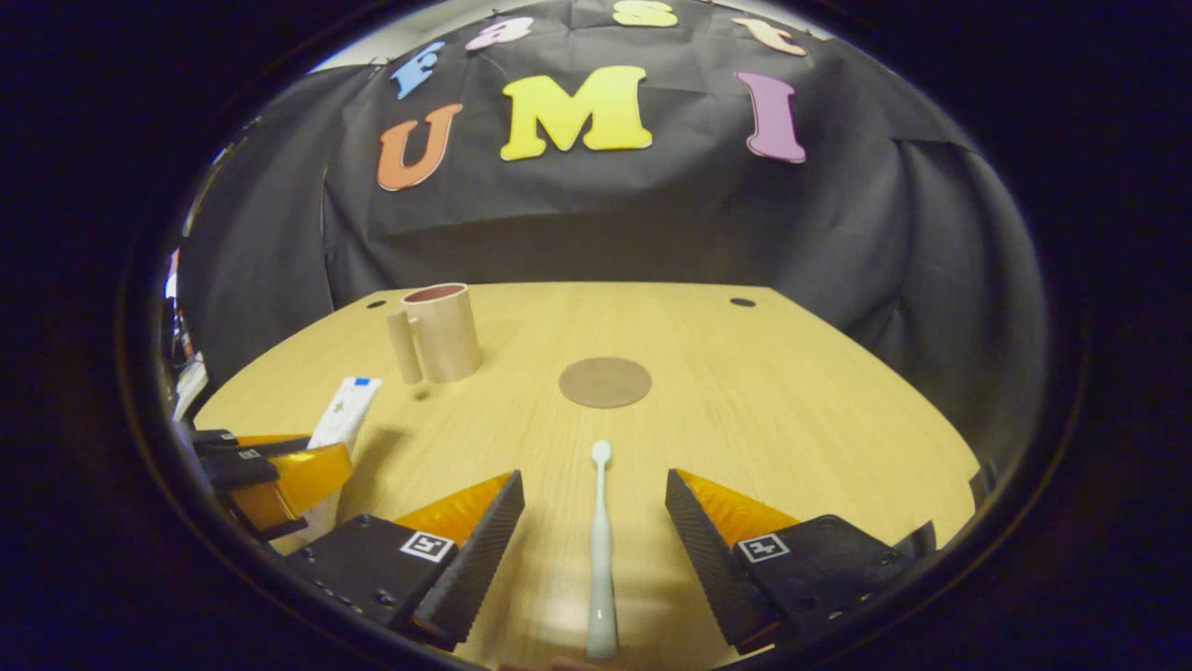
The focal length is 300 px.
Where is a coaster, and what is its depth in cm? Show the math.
Location: (604, 382)
Endpoints: (559, 383), (651, 383)
Apparent size = 651 - 559 = 92 px
True size: about 9.5 cm
Depth = focal length * true size / apparent size = 300 * 9.5 / 92 = 31.0 cm
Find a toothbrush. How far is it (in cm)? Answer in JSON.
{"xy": [601, 550], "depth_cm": 13.1}
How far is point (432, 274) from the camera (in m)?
0.735
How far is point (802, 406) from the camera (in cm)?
24.6
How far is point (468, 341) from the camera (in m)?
0.316
